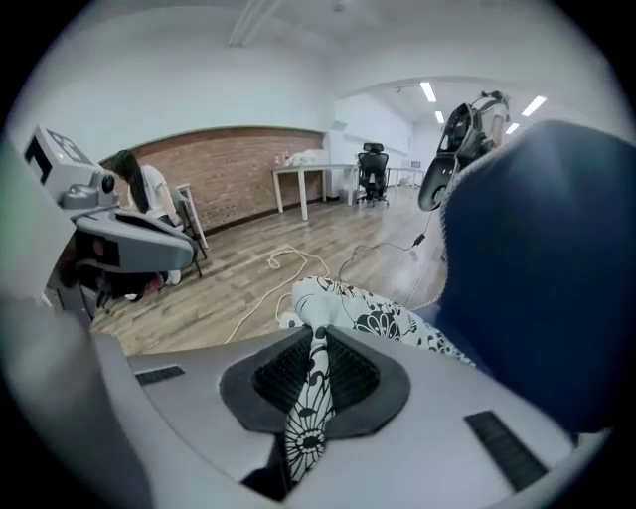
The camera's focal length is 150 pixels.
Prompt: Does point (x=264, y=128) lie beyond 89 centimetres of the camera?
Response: yep

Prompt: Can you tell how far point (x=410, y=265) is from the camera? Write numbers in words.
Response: one hundred six centimetres

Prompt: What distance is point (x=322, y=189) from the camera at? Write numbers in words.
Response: three hundred nine centimetres

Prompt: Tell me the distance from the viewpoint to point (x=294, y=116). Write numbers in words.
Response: one hundred ninety-four centimetres

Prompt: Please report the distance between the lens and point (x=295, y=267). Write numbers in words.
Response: one hundred fourteen centimetres

